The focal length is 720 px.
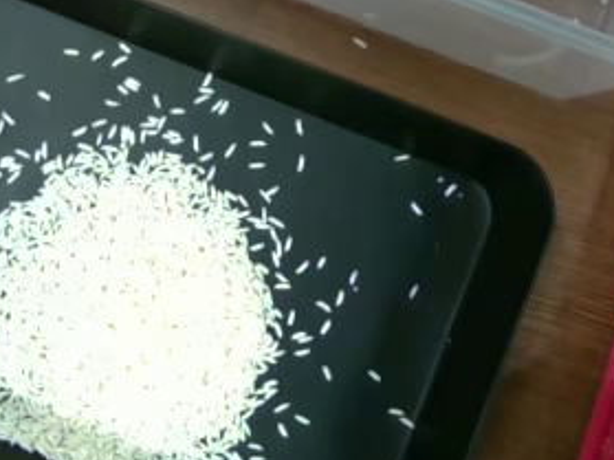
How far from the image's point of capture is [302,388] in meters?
0.29

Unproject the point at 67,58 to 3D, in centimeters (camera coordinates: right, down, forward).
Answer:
(-9.7, -6.9, 28.1)

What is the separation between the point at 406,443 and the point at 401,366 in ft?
0.10

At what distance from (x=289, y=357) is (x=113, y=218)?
0.09 meters

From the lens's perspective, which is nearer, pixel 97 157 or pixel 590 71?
pixel 590 71

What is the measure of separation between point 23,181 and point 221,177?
7.9cm

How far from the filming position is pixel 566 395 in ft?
0.98

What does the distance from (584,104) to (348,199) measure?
107 mm

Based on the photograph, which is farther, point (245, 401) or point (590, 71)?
point (245, 401)

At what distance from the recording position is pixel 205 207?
0.936ft

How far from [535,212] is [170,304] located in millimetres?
144

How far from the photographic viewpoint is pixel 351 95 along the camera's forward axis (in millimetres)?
270

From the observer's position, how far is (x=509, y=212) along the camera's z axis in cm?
28.2

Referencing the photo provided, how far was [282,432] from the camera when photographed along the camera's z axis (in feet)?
0.95

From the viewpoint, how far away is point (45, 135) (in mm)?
281

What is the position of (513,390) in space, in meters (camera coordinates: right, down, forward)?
(0.084, 0.065, 0.297)

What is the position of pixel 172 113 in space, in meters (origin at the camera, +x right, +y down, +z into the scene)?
(-0.054, -0.047, 0.284)

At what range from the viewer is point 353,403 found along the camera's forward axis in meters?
0.29

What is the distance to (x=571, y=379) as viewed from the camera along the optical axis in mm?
298

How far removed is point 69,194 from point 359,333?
0.13 meters
